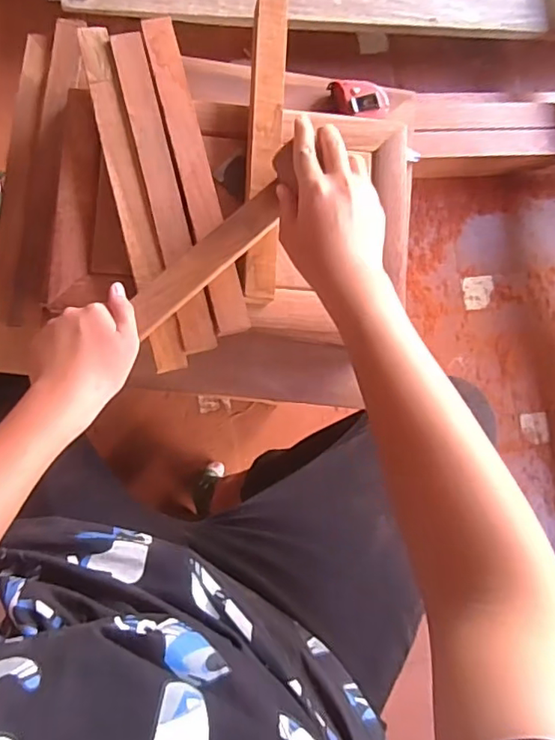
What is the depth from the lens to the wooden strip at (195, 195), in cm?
55.7
